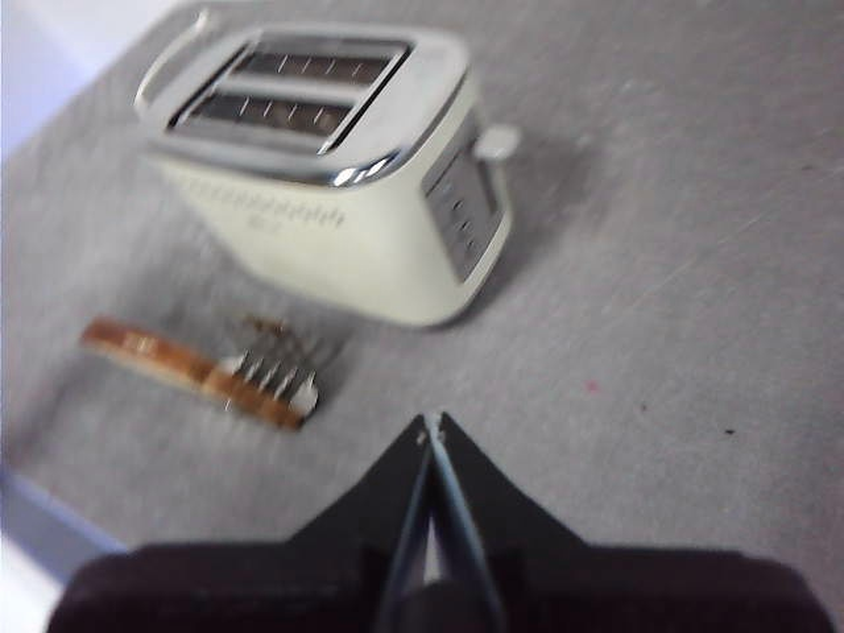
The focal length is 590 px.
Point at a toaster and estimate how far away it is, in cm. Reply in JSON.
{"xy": [332, 150], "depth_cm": 35.9}
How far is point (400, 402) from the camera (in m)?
0.46
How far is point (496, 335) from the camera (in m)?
0.47
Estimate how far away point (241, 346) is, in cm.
53.9
